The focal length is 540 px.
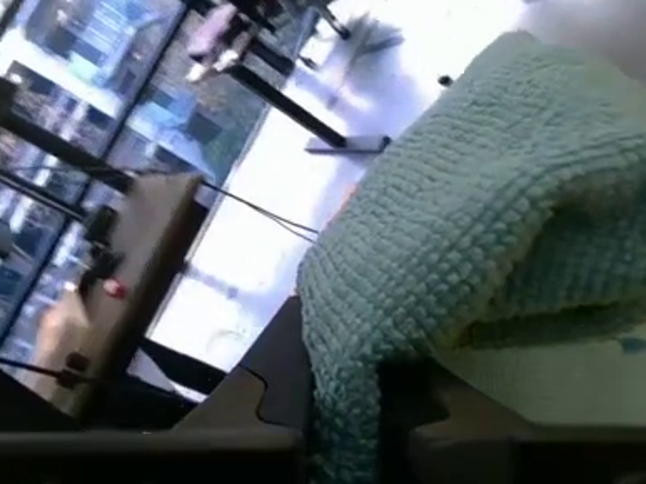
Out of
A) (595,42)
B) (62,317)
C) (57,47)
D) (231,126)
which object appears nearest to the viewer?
(62,317)

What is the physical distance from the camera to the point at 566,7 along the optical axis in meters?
1.987

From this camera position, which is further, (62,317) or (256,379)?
(62,317)

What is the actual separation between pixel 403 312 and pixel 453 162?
0.083ft

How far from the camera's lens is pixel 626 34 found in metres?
1.726

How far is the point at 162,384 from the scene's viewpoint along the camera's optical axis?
0.923 meters

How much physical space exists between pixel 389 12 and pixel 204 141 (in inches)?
52.43

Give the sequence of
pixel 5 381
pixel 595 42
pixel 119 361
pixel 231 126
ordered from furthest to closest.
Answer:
pixel 231 126 > pixel 595 42 > pixel 119 361 > pixel 5 381

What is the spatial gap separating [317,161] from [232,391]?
2.813 meters

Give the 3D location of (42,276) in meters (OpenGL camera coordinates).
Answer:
(-1.618, -0.199, -2.973)

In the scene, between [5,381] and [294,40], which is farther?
[294,40]

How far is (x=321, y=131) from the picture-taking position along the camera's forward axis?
2.707 meters

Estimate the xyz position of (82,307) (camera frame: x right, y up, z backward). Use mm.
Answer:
(-450, -124, -974)

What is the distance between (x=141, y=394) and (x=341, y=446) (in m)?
0.817

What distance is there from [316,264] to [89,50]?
3421 millimetres

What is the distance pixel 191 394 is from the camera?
92.9 centimetres

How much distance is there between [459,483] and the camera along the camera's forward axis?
0.159ft

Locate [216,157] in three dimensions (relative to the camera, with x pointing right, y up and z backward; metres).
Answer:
(-0.686, 0.538, -3.393)

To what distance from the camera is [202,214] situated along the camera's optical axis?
0.898m

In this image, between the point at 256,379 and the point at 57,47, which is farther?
the point at 57,47

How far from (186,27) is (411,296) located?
11.378ft

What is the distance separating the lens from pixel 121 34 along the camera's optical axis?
10.055ft

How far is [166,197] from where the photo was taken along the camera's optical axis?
951 millimetres
